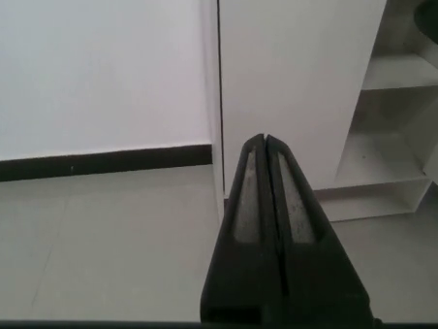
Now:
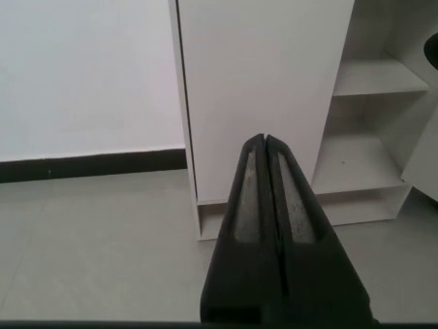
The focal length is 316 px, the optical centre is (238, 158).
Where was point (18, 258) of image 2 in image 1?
[47, 252]
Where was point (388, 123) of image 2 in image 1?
[408, 118]
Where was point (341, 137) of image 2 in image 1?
[364, 131]
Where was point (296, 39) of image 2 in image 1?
[329, 34]
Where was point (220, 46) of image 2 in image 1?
[257, 41]
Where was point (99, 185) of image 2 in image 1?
[121, 181]
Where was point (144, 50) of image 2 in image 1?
[169, 47]
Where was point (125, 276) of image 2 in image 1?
[152, 269]
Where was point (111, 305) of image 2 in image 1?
[141, 297]
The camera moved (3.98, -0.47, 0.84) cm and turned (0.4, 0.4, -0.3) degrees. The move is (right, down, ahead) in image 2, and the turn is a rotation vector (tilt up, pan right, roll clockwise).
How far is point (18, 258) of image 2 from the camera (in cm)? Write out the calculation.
Same point in image 1: (47, 252)
Lens distortion: small
Corrected for the turn = (47, 252) rotated by (-0.4, -0.4, 0.3) degrees = (43, 254)
Parallax in x = 43 - 18 = 25 px
Pixels from centre = 43 - 238 = -195 px
Depth = (focal length * move right - pixels from centre * move ahead) / parallax = (316 * 3.98 - (-195) * 0.84) / 25 = (1257.68 - (-163.8)) / 25 = 1421.48 / 25 = 56.9 cm
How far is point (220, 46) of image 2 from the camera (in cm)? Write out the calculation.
Same point in image 1: (257, 41)
Lens distortion: small
Corrected for the turn = (257, 41) rotated by (-0.4, -0.4, 0.3) degrees = (255, 44)
Parallax in x = 255 - 220 = 35 px
Pixels from centre = 255 - 238 = 17 px
Depth = (focal length * move right - pixels from centre * move ahead) / parallax = (316 * 3.98 - 17 * 0.84) / 35 = (1257.68 - 14.28) / 35 = 1243.4 / 35 = 35.5 cm
